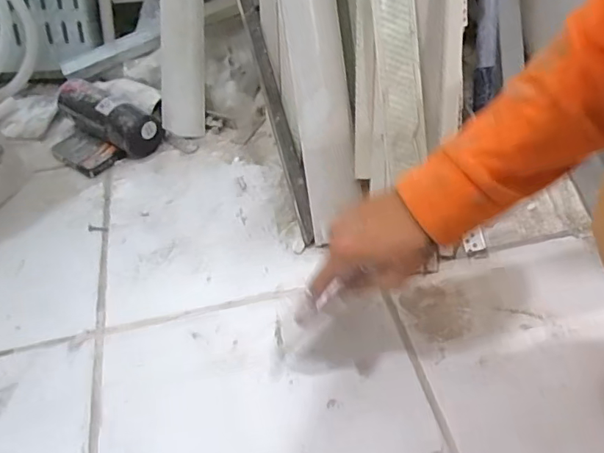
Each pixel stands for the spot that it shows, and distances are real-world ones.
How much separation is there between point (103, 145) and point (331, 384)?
47.7cm

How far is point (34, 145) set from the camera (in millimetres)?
752

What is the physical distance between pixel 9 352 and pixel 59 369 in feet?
0.202

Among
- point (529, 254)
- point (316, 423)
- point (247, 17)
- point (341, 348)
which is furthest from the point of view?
point (247, 17)

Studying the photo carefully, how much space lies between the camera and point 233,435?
1.435 ft

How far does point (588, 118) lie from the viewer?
345 mm

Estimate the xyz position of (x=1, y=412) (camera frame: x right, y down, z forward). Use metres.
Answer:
(-0.280, 0.173, 0.469)

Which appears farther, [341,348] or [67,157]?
[67,157]

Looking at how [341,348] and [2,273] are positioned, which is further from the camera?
[2,273]

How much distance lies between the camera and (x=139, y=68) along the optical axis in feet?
2.609

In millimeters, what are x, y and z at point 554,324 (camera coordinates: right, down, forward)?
(251, 98, 502)

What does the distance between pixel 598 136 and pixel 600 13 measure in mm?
81

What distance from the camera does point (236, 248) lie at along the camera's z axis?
1.960 feet

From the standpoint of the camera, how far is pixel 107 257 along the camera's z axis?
590mm

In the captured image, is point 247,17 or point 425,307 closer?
point 425,307

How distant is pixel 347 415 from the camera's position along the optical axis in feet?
1.482

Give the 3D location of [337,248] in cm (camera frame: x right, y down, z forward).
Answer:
(2.8, 1.7, 39.8)

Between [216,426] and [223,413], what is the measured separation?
0.042 ft

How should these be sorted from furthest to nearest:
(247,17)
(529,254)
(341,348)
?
(247,17)
(529,254)
(341,348)

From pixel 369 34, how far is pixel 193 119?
1.050ft

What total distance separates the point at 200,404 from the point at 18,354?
8.01 inches

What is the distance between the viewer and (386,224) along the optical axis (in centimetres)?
39.8

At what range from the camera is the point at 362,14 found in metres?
0.538
